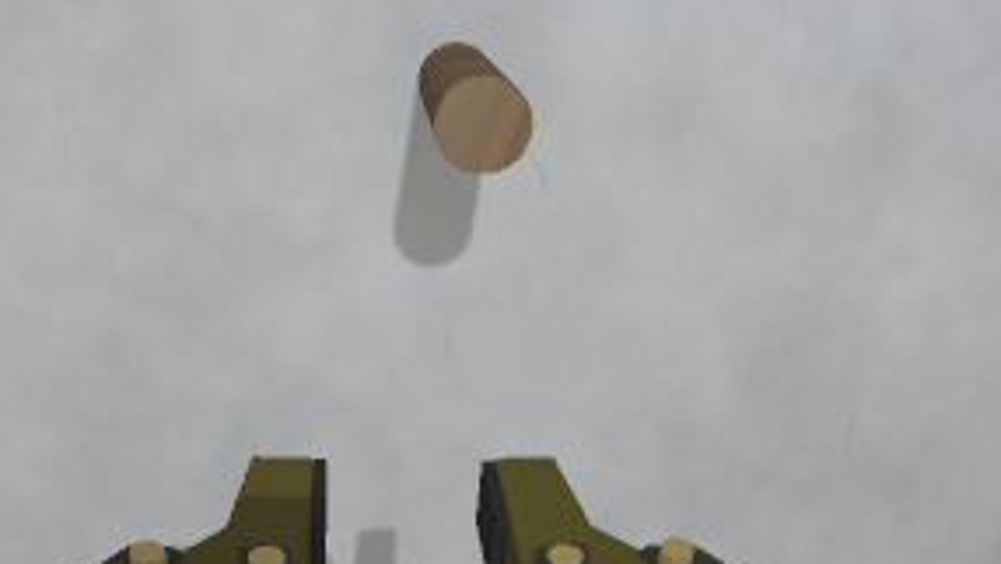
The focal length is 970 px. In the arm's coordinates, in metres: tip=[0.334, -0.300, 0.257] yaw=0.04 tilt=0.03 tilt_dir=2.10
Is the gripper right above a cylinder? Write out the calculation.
Cylinder: at (474, 110)
Going straight down, the gripper lands at: (382, 193)
Gap right in the image ≈ 0.020 m
Gap up in the image ≈ 0.041 m
Image right, in the arm's axes = (cos(yaw), sin(yaw)) = (cos(0.04), sin(0.04)) = (0.999, 0.040)
Image up, in the arm's axes = (-sin(yaw), cos(yaw)) = (-0.040, 0.999)
Move = gap right × image right + gap up × image up = 0.020 × (0.999, 0.040) + 0.041 × (-0.040, 0.999) = (0.018, 0.042) m
Goal = tip + move = (0.334, -0.300) + (0.018, 0.042) = (0.352, -0.258) m
Distance to move = √(0.018² + 0.042²) = 0.046 m
Lined up (within 0.02 m)? 0.046 ≥ 0.02, so no
